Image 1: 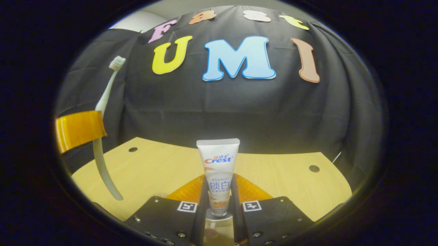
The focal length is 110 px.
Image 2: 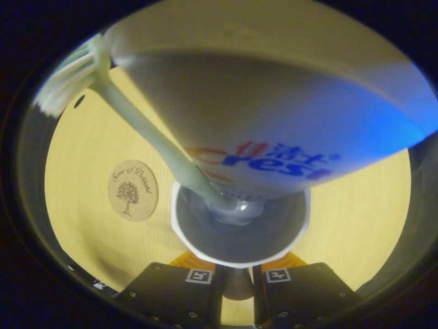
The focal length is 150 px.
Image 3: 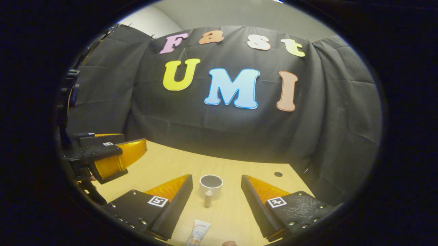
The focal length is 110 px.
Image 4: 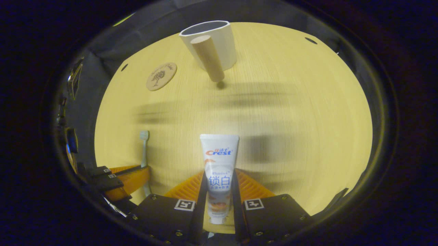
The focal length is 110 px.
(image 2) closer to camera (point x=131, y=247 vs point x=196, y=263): point x=196, y=263
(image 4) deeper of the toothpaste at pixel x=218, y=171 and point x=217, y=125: point x=217, y=125
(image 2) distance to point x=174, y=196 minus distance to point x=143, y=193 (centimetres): -9.0
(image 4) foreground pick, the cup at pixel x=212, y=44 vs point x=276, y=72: cup at pixel x=212, y=44
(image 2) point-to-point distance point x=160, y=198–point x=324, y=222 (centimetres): 22.1
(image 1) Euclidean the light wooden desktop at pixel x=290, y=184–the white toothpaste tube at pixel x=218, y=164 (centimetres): 29.0
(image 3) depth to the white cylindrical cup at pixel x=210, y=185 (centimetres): 33.7
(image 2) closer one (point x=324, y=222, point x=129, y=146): point x=324, y=222
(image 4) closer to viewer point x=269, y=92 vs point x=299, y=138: point x=299, y=138
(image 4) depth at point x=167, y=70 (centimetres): 20.6
